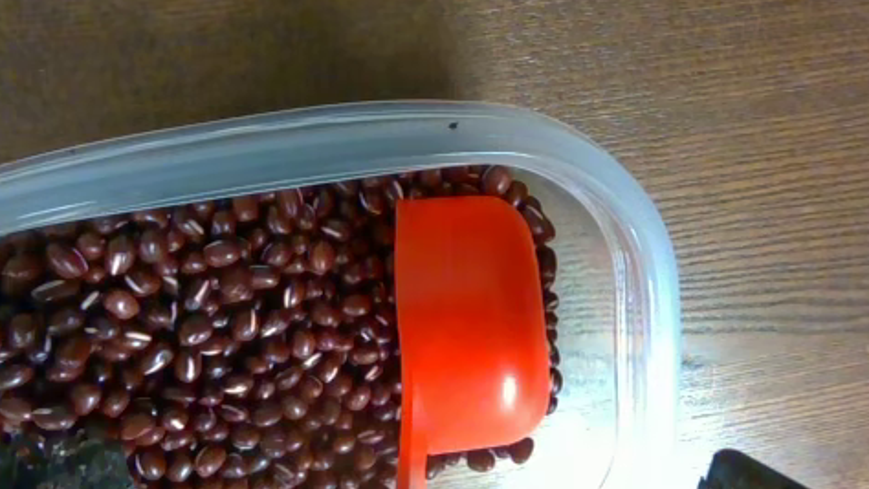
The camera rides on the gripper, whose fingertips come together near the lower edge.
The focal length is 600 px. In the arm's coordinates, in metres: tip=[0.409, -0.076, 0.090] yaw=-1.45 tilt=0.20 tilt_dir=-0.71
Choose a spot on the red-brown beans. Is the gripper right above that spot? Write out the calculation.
Red-brown beans: pixel (171, 350)
Spot straight below the gripper: (392, 341)
Offset right in the picture ≈ -0.049 m
Offset up in the picture ≈ 0.004 m
Picture right, in the arm's axes = (cos(yaw), sin(yaw)) = (cos(-1.45), sin(-1.45)) = (0.121, -0.993)
Picture up, in the arm's axes = (-sin(yaw), cos(yaw)) = (0.993, 0.121)
Move = offset right · picture right + offset up · picture up = -0.049 · (0.121, -0.993) + 0.004 · (0.993, 0.121) = (-0.002, 0.049) m
New position = tip + move = (0.409, -0.076) + (-0.002, 0.049) = (0.407, -0.027) m
Distance to move = √((-0.002)² + 0.049²) = 0.049 m
Lined up (within 0.02 m)? 0.049 ≥ 0.02, so no
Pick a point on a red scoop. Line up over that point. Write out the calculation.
Red scoop: pixel (466, 325)
Spot straight below the gripper: (392, 341)
Offset right in the picture ≈ 0.013 m
Offset up in the picture ≈ 0.011 m
Picture right, in the arm's axes = (cos(yaw), sin(yaw)) = (cos(-1.45), sin(-1.45)) = (0.121, -0.993)
Picture up, in the arm's axes = (-sin(yaw), cos(yaw)) = (0.993, 0.121)
Move = offset right · picture right + offset up · picture up = 0.013 · (0.121, -0.993) + 0.011 · (0.993, 0.121) = (0.012, -0.012) m
New position = tip + move = (0.409, -0.076) + (0.012, -0.012) = (0.421, -0.088) m
Distance to move = √(0.012² + (-0.012)²) = 0.017 m
Lined up already (within 0.02 m)? 0.017 < 0.02, so yes
